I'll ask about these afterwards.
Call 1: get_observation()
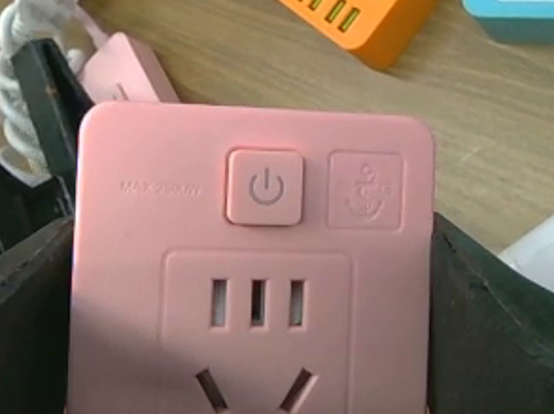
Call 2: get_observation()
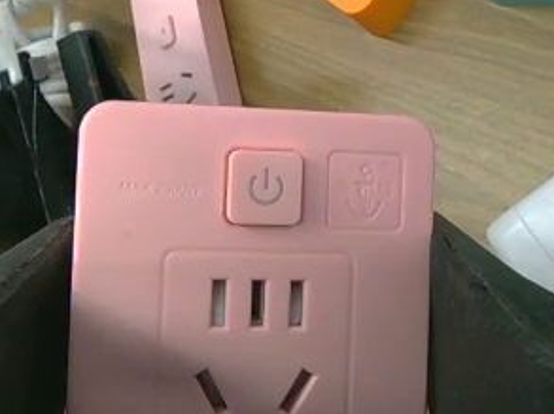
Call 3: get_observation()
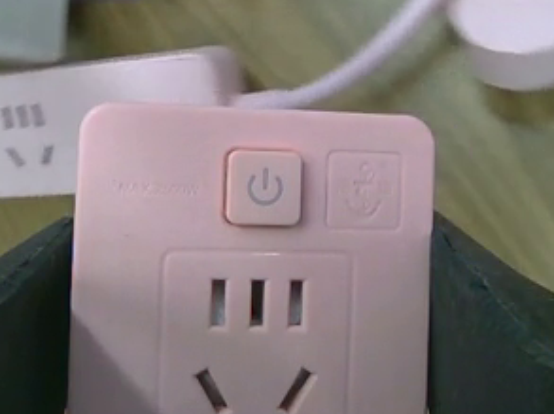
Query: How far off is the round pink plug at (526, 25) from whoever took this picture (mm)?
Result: 199
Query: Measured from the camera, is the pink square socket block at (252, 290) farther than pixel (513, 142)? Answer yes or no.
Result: no
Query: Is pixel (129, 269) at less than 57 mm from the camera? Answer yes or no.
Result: no
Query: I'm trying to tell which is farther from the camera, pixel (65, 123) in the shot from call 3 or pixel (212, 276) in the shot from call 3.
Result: pixel (65, 123) in the shot from call 3
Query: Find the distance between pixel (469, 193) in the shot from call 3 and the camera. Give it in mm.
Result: 242
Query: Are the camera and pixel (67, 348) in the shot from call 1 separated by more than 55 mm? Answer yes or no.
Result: yes
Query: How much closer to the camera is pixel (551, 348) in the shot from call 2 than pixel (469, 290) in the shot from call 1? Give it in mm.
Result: 23
